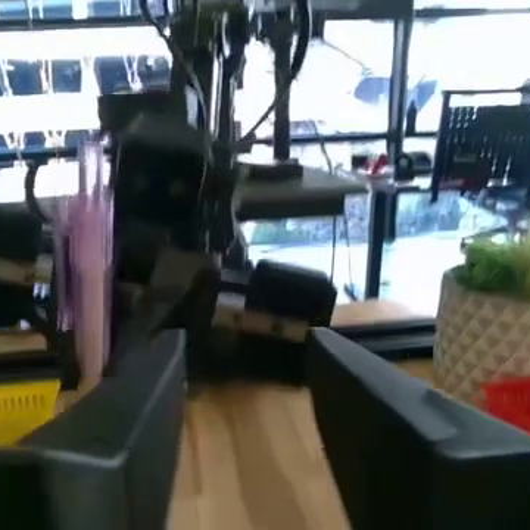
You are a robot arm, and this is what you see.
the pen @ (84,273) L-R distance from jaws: left: 6 cm
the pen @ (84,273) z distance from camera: 21 cm
